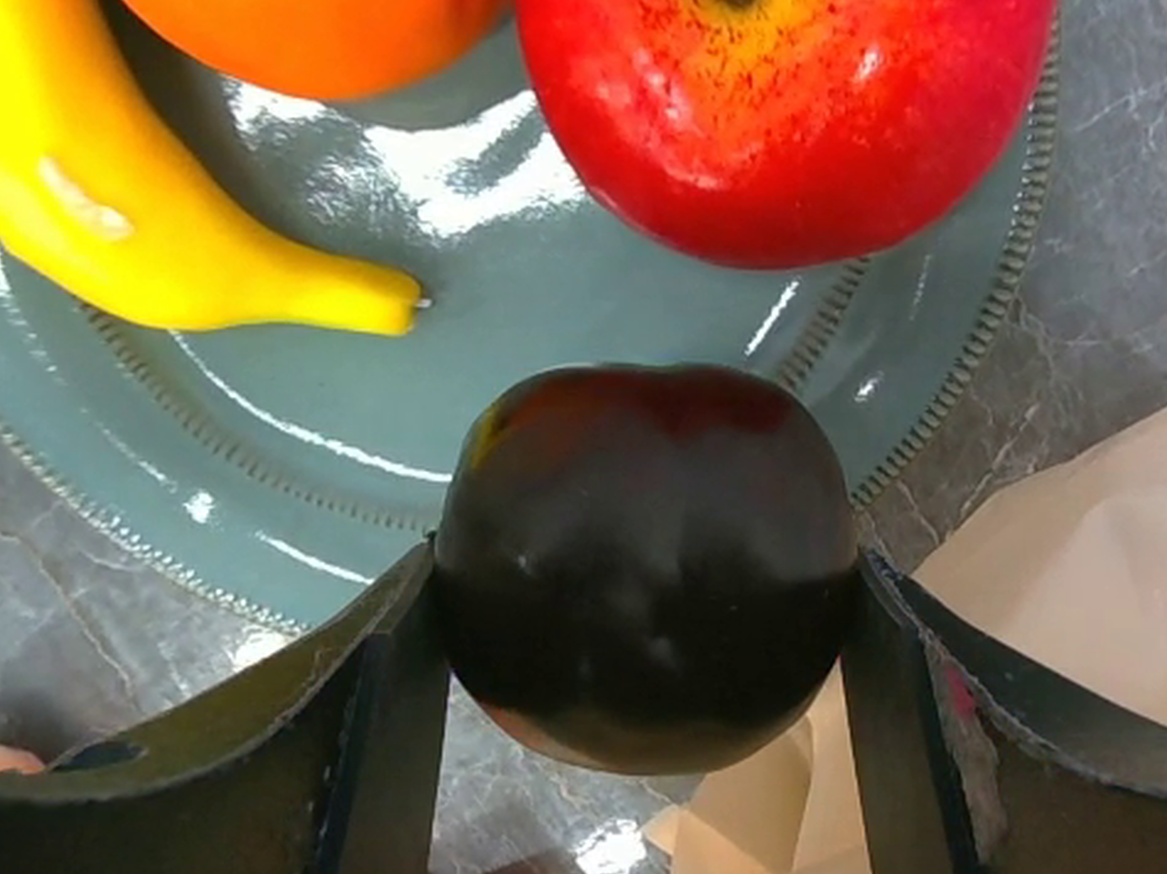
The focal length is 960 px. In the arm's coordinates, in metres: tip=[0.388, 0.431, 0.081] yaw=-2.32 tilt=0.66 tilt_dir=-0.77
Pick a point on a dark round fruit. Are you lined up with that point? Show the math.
Dark round fruit: at (649, 585)
Going straight down, the gripper lands at: (651, 568)
Offset right in the image ~ 0.000 m
Offset up in the image ~ 0.008 m
Image right, in the arm's axes = (cos(yaw), sin(yaw)) = (cos(-2.32), sin(-2.32)) = (-0.681, -0.732)
Image up, in the arm's axes = (-sin(yaw), cos(yaw)) = (0.732, -0.681)
Move = offset right * image right + offset up * image up = 0.000 * (-0.681, -0.732) + 0.008 * (0.732, -0.681) = (0.006, -0.005) m
Target = tip + move = (0.388, 0.431) + (0.006, -0.005) = (0.394, 0.426) m
Length of the move = sqrt(0.006**2 + (-0.005)**2) = 0.008 m
Lined up (within 0.02 m)? 0.008 < 0.02, so yes
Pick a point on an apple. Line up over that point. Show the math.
Apple: at (784, 38)
Going straight down, the gripper lands at: (651, 568)
Offset right in the image ~ 0.018 m
Offset up in the image ~ 0.075 m
Image right, in the arm's axes = (cos(yaw), sin(yaw)) = (cos(-2.32), sin(-2.32)) = (-0.681, -0.732)
Image up, in the arm's axes = (-sin(yaw), cos(yaw)) = (0.732, -0.681)
Move = offset right * image right + offset up * image up = 0.018 * (-0.681, -0.732) + 0.075 * (0.732, -0.681) = (0.043, -0.064) m
Target = tip + move = (0.388, 0.431) + (0.043, -0.064) = (0.431, 0.367) m
Length of the move = sqrt(0.043**2 + (-0.064)**2) = 0.077 m
Lined up before moving (within 0.02 m)? 0.077 >= 0.02, so no
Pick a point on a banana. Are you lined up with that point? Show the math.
Banana: at (6, 74)
Going straight down, the gripper lands at: (651, 568)
Offset right in the image ~ -0.101 m
Offset up in the image ~ 0.076 m
Image right, in the arm's axes = (cos(yaw), sin(yaw)) = (cos(-2.32), sin(-2.32)) = (-0.681, -0.732)
Image up, in the arm's axes = (-sin(yaw), cos(yaw)) = (0.732, -0.681)
Move = offset right * image right + offset up * image up = -0.101 * (-0.681, -0.732) + 0.076 * (0.732, -0.681) = (0.124, 0.022) m
Target = tip + move = (0.388, 0.431) + (0.124, 0.022) = (0.512, 0.453) m
Length of the move = sqrt(0.124**2 + 0.022**2) = 0.126 m
Lined up (within 0.02 m)? 0.126 >= 0.02, so no
